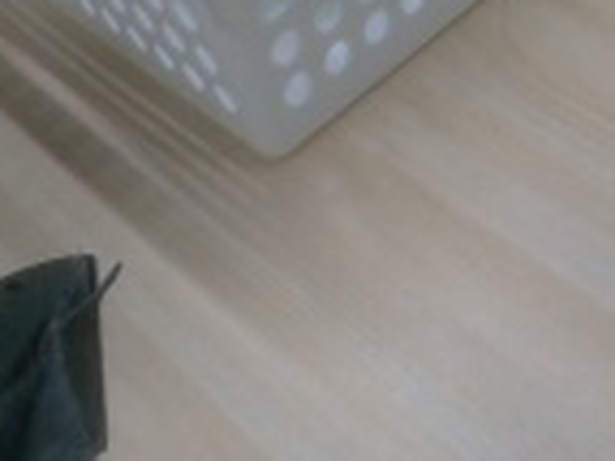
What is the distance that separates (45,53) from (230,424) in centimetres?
16.8

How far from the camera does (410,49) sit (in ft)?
0.911

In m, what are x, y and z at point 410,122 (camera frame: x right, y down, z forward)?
(0.029, -0.030, 0.268)

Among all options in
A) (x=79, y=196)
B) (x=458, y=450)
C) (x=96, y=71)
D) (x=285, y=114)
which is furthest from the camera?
(x=96, y=71)

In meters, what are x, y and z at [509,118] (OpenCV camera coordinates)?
(0.056, -0.031, 0.261)

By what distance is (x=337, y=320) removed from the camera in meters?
0.234

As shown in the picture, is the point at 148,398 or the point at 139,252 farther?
the point at 139,252

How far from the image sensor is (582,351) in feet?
0.702

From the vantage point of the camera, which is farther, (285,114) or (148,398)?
(285,114)

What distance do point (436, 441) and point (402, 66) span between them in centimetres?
12.1

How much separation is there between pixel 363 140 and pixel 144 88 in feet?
0.264

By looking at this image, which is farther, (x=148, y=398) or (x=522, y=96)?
(x=522, y=96)

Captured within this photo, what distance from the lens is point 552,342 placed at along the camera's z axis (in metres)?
0.217

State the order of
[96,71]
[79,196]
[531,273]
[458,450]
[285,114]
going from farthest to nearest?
[96,71]
[79,196]
[285,114]
[531,273]
[458,450]

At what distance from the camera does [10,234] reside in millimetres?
278

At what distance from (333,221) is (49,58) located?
134 millimetres

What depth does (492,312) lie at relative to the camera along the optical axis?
0.739 ft

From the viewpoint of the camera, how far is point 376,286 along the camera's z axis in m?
0.237

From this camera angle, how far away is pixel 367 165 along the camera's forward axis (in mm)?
262

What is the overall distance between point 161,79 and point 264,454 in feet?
0.425

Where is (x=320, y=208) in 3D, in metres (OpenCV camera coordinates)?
(0.003, -0.006, 0.257)

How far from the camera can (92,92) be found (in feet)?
1.014

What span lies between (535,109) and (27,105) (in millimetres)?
165
